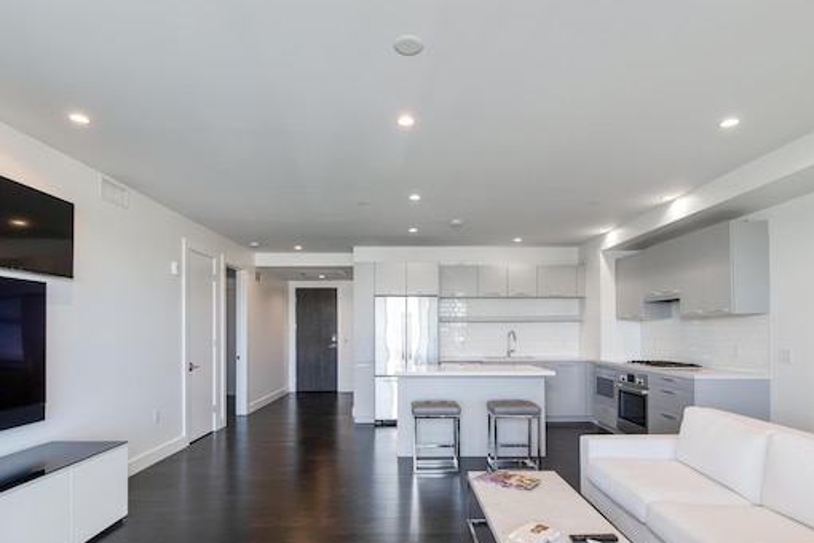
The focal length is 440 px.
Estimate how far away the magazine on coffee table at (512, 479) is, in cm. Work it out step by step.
Opposite edges: (479, 476), (540, 484)
Real span ≈ 37.6 cm
Span in the image = sqrt((540 - 479)^2 + (484 - 476)^2) = 62 px
Distance = focal length * real span / span in the image = 440 * 37.6 / 62 = 266.8 cm
